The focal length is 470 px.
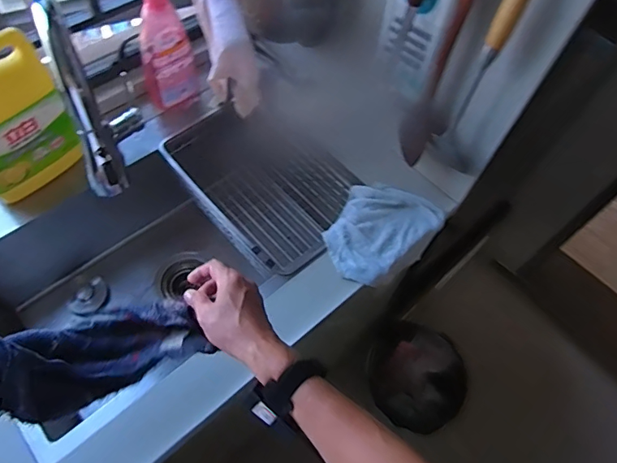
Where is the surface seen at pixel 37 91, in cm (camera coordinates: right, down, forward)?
(-42.2, -21.8, 70.8)

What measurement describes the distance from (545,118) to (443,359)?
71.9cm

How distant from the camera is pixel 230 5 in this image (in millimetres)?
720

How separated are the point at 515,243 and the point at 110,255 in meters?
1.308

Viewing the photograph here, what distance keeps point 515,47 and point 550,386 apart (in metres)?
1.399

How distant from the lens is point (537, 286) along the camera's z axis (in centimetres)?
170.4

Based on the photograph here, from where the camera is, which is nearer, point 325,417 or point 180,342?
point 325,417

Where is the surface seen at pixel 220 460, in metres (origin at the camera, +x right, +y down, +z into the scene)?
(-0.244, 0.630, 1.309)

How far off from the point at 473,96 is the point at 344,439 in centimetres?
51.9

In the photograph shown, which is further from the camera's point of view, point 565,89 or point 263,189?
point 565,89

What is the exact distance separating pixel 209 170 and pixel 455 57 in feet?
1.831

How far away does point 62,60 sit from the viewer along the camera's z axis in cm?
51.7

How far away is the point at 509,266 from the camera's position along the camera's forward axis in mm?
1735

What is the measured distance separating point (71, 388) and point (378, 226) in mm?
545

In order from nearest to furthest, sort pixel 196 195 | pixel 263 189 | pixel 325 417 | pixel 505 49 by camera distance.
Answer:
pixel 325 417 < pixel 505 49 < pixel 196 195 < pixel 263 189

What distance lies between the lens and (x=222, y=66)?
2.310 ft

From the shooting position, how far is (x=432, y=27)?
69.0cm

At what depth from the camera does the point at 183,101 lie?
953mm

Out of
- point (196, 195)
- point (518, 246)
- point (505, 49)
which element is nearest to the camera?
point (505, 49)

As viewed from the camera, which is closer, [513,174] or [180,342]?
[180,342]

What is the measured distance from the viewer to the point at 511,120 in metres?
0.718

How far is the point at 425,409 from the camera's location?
136.8 centimetres

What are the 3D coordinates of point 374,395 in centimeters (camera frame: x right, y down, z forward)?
(18.5, 46.6, 137.6)
